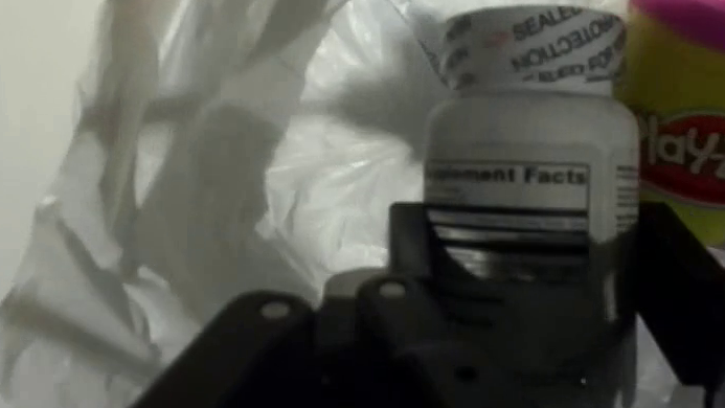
How far back from the lens is the surface at [8, 264] (inches)? -> Approx. 10.2 inches.
Which is closer to the camera if you compare the surface at [456, 369] and the white bottle near [535, 129]? -> The surface at [456, 369].
How far does the camera sit from the surface at [716, 234] (inches)? -> Approx. 6.9 inches.
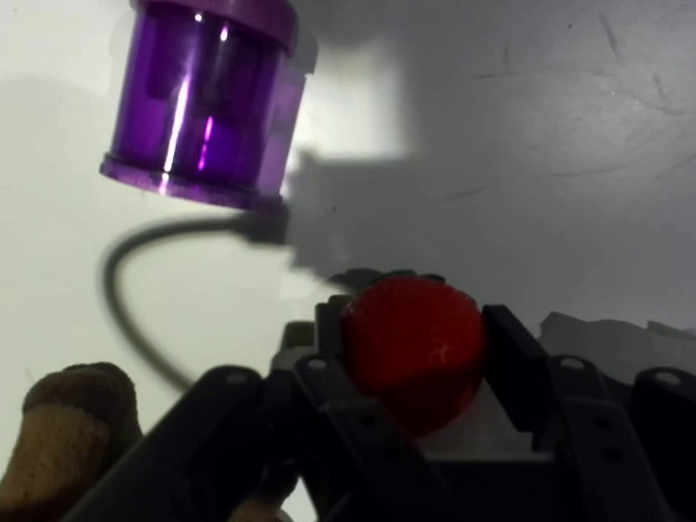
How far back from the lens is the purple translucent jar near [205, 109] (inches)? -> Approx. 5.4 inches.
Which is closer to the camera if you compare the surface at [24, 378] and the rounded red toy near [409, 340]? -> The rounded red toy near [409, 340].
How far does the camera sit from the surface at [620, 272] (inches)? -> Approx. 7.5 inches.
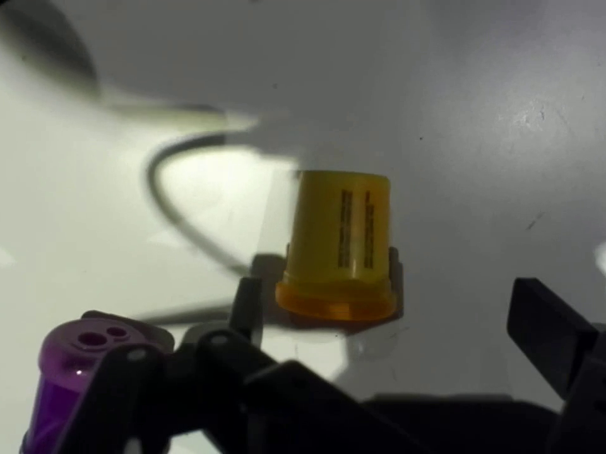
How far back from the lens is the yellow tub near [344, 227] (inches)? -> Approx. 7.2 inches.
Which is closer to the camera if you compare the surface at [483, 366] and the surface at [60, 416]? -> The surface at [60, 416].
How far does the camera sit from the surface at [106, 280] (inches)? -> Approx. 8.9 inches.
